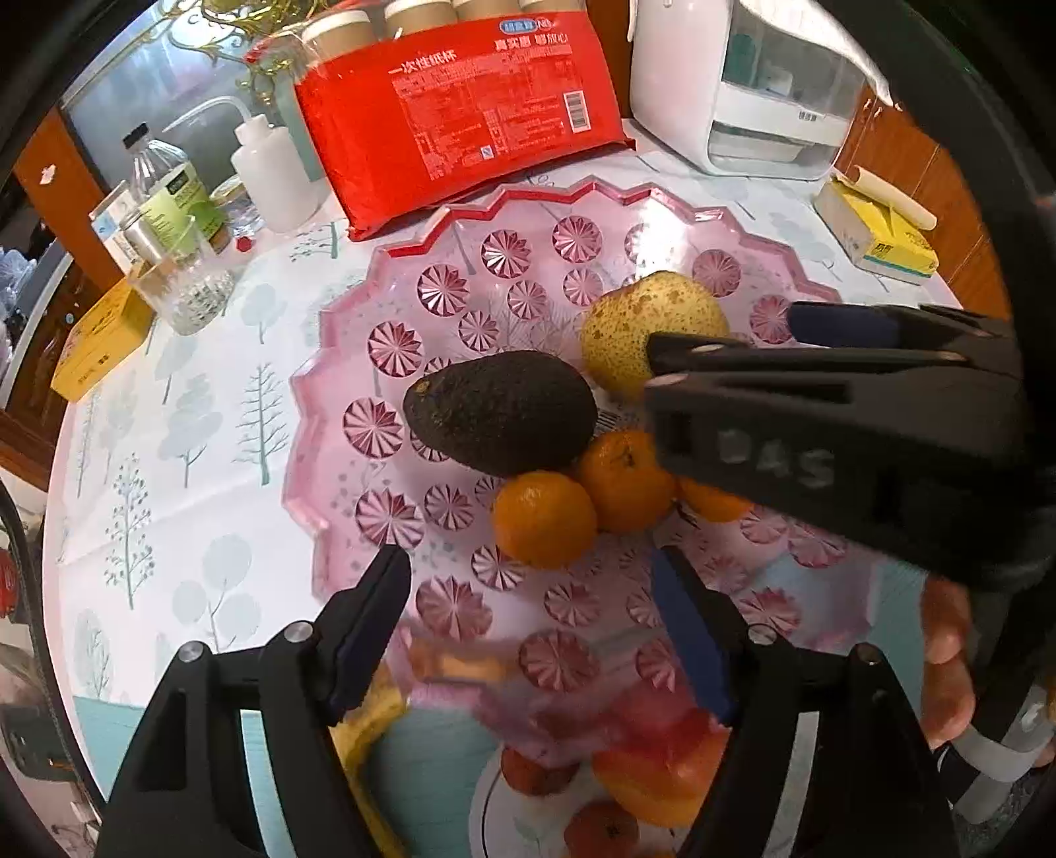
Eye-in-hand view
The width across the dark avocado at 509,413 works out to two inches.
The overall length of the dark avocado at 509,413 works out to three inches.
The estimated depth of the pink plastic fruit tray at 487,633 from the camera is five inches.
